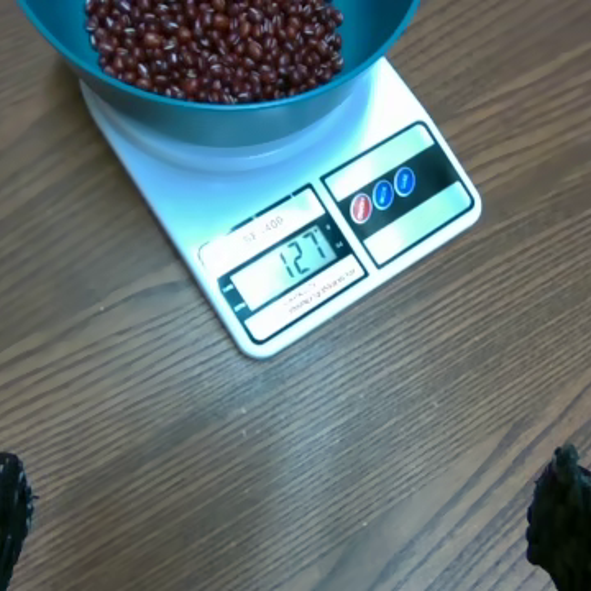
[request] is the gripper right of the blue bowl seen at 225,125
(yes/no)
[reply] yes
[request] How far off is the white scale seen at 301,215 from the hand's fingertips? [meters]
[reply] 0.188 m away.
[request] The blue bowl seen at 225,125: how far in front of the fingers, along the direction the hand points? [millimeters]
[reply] Approx. 142 mm.
